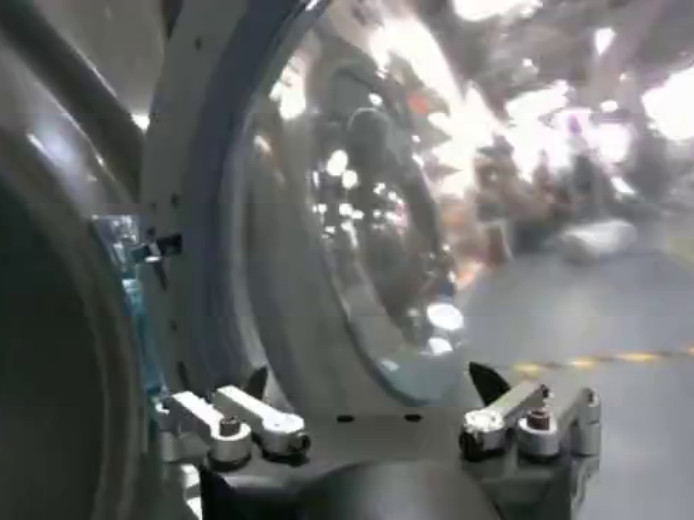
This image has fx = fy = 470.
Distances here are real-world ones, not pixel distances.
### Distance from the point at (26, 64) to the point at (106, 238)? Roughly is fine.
115 mm.

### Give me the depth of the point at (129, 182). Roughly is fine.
336 mm.

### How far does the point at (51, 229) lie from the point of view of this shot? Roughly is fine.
302 mm.

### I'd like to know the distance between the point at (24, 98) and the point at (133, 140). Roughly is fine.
67 mm.

